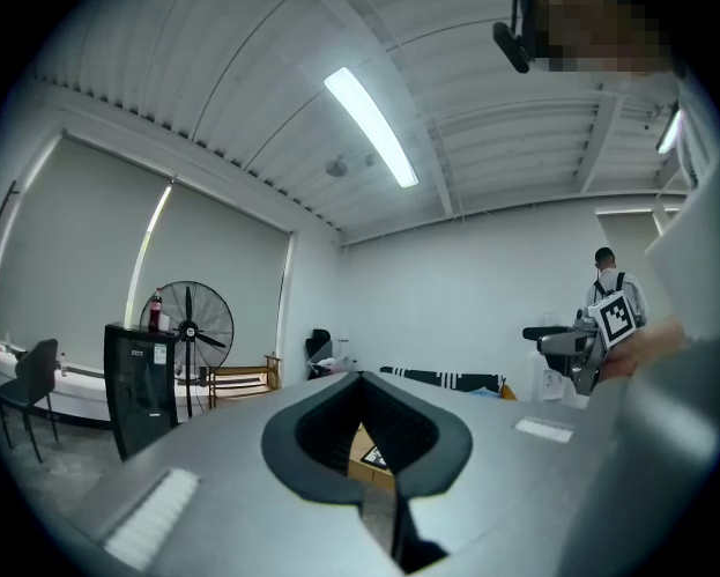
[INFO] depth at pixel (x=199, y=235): 148 centimetres
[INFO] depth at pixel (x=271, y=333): 213 centimetres
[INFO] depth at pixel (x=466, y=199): 201 centimetres
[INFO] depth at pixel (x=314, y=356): 228 centimetres
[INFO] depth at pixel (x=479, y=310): 188 centimetres
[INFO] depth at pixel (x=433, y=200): 215 centimetres
